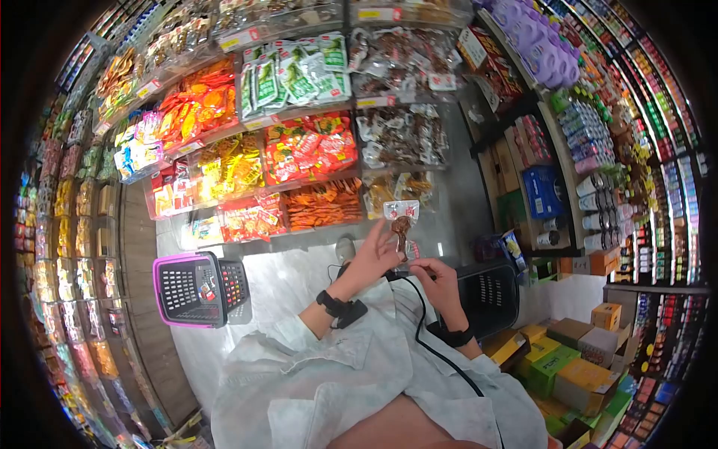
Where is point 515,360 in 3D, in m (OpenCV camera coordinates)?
(0.995, 0.878, 1.115)

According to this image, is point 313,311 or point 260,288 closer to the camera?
point 313,311

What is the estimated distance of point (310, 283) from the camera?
144.8cm

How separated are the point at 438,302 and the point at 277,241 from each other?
131.3 centimetres

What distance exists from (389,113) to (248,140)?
482 mm

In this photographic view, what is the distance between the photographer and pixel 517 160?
1048 mm

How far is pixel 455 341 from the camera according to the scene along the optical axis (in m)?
0.405

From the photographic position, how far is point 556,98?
692 millimetres

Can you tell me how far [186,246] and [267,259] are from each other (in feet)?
2.189

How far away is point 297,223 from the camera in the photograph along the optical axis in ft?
2.838

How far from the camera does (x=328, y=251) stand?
1.472m

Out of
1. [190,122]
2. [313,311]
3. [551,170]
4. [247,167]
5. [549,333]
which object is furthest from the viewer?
[549,333]

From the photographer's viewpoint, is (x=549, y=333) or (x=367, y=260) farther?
(x=549, y=333)

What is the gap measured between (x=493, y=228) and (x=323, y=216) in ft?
4.060

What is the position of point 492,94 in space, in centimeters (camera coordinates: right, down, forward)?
(72.0, -77.6, 100.4)

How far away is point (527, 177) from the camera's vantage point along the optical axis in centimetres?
100.4

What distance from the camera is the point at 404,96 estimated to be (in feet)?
1.743

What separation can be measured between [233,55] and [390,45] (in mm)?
422

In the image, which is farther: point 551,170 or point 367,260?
point 551,170

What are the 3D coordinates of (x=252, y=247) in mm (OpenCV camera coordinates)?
(-799, 121, 1468)

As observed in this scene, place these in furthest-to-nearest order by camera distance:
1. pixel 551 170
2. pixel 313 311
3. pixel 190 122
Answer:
1. pixel 551 170
2. pixel 190 122
3. pixel 313 311

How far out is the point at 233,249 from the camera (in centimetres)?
140.0

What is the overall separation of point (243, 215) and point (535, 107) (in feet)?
4.976
